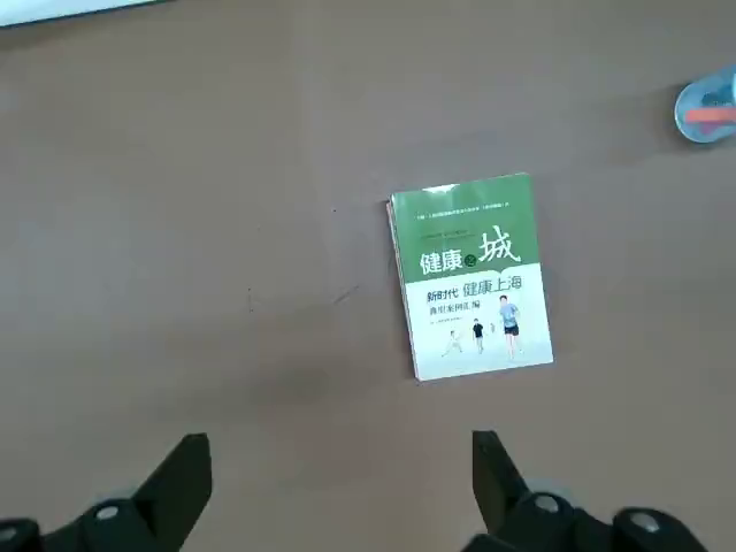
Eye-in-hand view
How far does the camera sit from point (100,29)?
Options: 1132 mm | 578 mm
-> 578 mm
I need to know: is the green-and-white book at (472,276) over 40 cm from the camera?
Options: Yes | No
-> Yes
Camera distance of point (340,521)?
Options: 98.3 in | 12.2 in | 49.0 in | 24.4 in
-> 24.4 in
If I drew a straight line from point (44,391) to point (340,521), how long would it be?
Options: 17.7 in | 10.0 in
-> 17.7 in
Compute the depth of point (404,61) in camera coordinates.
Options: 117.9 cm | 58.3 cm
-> 58.3 cm
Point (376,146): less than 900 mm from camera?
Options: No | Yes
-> Yes
